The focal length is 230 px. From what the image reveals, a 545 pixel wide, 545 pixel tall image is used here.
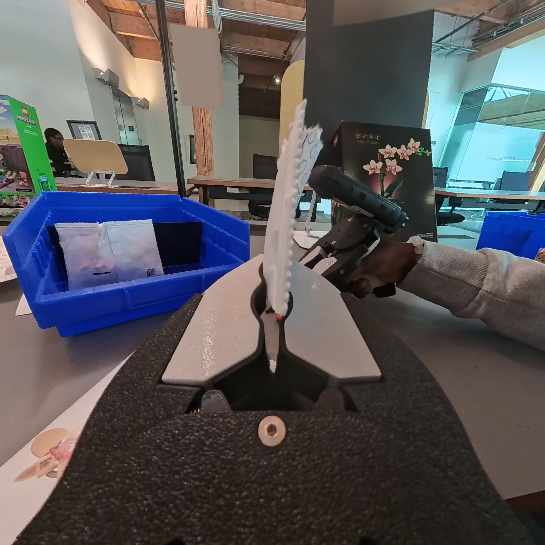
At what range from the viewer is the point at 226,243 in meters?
0.334

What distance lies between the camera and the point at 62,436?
5.64 inches

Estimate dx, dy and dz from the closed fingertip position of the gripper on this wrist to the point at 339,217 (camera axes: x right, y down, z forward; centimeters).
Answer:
(13.4, -10.1, 31.0)

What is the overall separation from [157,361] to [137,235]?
29.5cm

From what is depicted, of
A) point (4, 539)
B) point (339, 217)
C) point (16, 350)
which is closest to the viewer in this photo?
point (4, 539)

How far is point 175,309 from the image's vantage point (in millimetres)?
280

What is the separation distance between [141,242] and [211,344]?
0.297m

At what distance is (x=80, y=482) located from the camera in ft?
0.151

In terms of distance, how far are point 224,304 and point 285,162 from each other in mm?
58

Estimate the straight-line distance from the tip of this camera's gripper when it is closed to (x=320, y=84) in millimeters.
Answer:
518

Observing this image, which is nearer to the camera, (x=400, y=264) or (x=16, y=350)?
(x=16, y=350)

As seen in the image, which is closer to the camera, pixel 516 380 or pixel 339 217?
pixel 516 380

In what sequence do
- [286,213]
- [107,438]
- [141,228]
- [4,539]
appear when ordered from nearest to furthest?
1. [107,438]
2. [286,213]
3. [4,539]
4. [141,228]

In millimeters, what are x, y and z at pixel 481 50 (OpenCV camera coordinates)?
(3738, -3976, 4088)

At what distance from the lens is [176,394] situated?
0.061 meters

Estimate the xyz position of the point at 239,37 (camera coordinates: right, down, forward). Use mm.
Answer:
(-693, -4931, 4794)

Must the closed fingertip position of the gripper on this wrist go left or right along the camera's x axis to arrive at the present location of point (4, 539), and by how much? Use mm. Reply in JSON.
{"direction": "left", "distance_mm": 121}

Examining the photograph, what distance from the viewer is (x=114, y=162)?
5.458 ft

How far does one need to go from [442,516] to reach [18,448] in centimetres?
21.8

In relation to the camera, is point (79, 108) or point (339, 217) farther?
point (79, 108)

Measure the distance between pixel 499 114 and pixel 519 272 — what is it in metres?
6.422

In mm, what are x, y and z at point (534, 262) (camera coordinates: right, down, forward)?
(278, -10, 242)

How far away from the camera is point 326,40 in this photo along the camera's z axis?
467 mm

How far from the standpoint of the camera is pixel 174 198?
1.547ft

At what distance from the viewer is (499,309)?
0.249 metres

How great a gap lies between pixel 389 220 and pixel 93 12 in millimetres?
6286

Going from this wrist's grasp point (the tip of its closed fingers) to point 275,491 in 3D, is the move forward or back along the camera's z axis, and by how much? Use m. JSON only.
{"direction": "back", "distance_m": 0.103}
